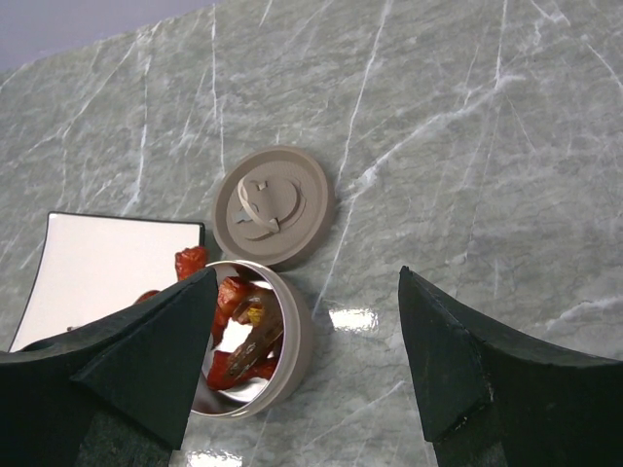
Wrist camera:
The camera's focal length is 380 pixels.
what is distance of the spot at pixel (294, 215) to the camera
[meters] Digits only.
0.333
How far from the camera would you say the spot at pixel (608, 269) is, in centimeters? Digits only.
25.3
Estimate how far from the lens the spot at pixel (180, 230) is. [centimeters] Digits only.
35.8
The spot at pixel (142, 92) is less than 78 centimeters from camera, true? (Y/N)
Y.
